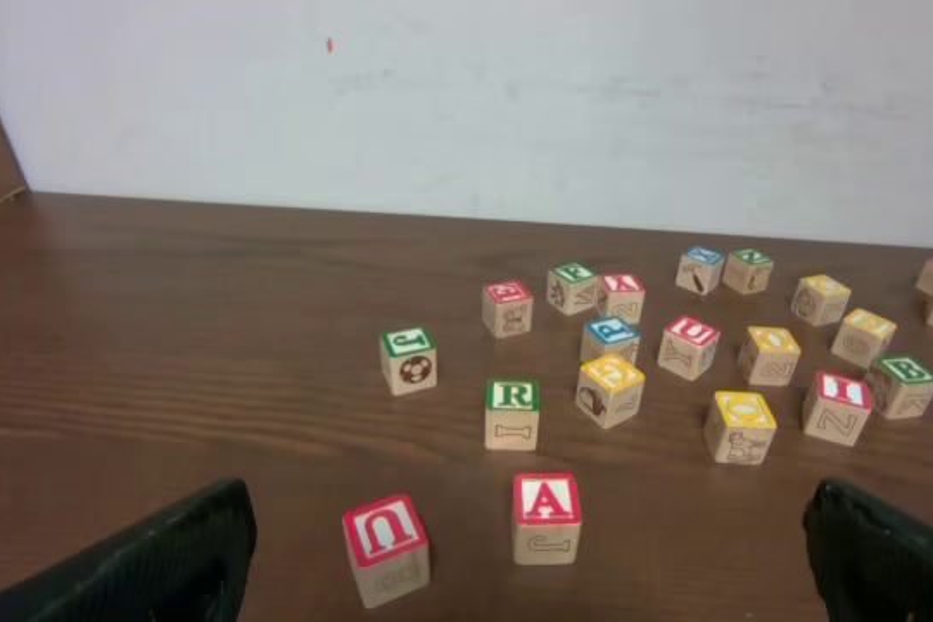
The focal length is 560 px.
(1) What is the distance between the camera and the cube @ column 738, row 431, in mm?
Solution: About 316mm.
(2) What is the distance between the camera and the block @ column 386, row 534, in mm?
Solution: About 242mm.
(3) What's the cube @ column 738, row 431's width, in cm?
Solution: About 4.0cm.
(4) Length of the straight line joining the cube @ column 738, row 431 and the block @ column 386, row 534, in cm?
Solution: About 19.7cm.
